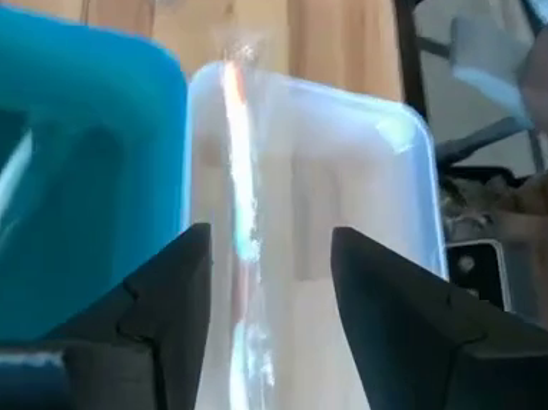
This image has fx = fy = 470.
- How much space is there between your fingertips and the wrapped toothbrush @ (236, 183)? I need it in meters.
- roughly 0.076m
